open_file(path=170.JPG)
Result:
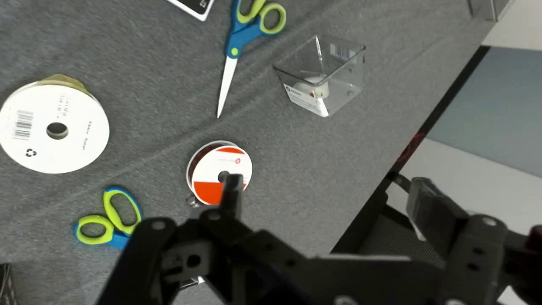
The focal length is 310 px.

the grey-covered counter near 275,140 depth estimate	53.3 cm
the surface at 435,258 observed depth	117.0 cm
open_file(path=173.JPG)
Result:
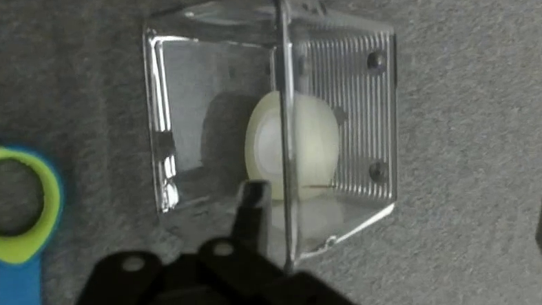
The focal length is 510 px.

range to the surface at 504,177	41.1 cm
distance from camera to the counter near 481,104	38.6 cm
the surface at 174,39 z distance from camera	25.2 cm
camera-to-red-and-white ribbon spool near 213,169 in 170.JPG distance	45.7 cm
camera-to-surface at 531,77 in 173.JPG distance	41.7 cm
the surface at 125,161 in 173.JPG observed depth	24.5 cm
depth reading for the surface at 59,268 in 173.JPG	23.5 cm
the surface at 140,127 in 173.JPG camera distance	24.8 cm
